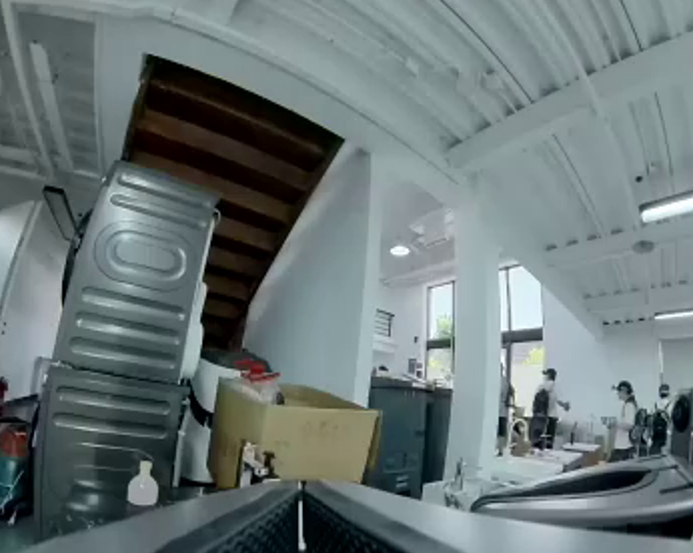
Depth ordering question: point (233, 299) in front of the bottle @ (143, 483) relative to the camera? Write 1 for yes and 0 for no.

0

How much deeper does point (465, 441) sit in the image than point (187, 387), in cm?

Around 68.2cm.

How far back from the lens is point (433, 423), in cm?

Around 183.3cm.

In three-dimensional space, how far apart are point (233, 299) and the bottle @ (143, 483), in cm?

Around 219.6cm.

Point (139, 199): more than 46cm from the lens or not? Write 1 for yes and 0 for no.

1

